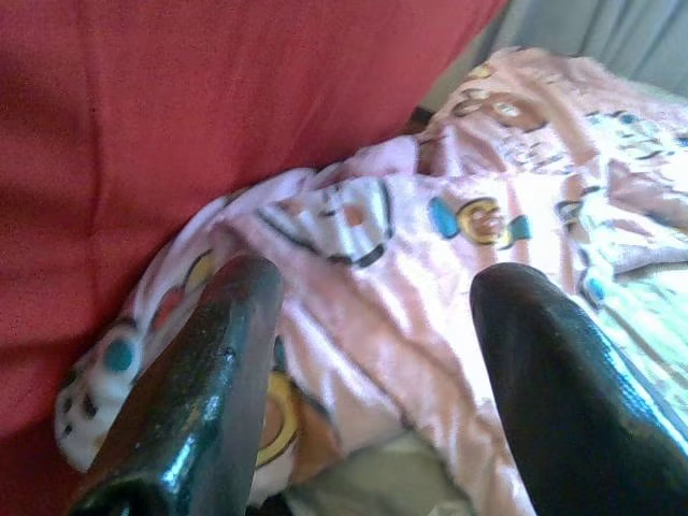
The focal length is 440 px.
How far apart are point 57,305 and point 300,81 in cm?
26.7

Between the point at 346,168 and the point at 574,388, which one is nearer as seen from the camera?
the point at 574,388

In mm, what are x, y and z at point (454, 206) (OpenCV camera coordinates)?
(133, -62, 522)

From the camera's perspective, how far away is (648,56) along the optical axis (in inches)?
50.81

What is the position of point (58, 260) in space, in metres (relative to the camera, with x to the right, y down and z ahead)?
(-0.189, 0.002, 0.285)

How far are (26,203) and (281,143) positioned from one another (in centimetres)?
28.0

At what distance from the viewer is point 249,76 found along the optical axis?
32.3 cm

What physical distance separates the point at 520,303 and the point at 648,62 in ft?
5.349

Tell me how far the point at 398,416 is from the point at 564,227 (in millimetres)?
364

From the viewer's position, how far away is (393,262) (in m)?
0.443

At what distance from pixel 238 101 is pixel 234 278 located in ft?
0.933

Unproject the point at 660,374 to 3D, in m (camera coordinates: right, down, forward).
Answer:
(0.371, 0.136, 0.499)

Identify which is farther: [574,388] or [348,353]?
[348,353]

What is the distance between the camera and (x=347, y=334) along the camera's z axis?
0.392m

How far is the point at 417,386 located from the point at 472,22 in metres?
0.512

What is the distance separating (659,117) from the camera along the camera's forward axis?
1.066 meters

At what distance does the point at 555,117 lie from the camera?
0.927m

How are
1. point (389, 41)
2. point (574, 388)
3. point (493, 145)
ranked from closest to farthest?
point (574, 388) < point (389, 41) < point (493, 145)

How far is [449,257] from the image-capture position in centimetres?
48.1

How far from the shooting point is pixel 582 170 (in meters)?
0.686

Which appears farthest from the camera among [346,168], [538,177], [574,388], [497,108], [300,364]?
[497,108]

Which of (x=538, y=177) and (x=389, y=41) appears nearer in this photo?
(x=389, y=41)

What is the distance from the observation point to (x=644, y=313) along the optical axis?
570 millimetres
